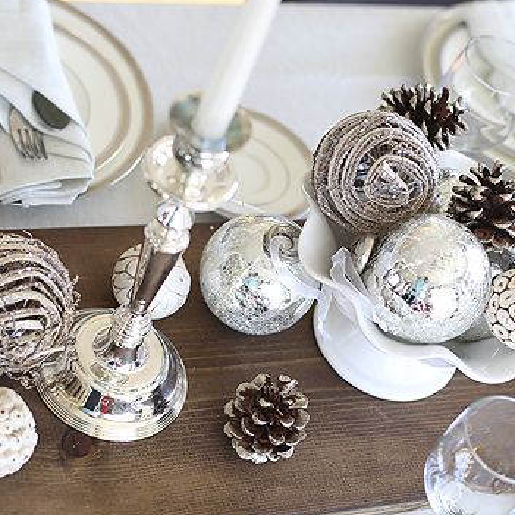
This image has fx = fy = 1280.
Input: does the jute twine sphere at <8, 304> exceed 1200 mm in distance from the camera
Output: no
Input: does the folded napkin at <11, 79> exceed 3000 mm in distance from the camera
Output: no
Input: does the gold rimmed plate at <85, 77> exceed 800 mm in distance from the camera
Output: yes
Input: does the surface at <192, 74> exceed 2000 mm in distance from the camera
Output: no
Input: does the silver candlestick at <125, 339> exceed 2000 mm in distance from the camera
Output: no
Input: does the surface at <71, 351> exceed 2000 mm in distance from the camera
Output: no
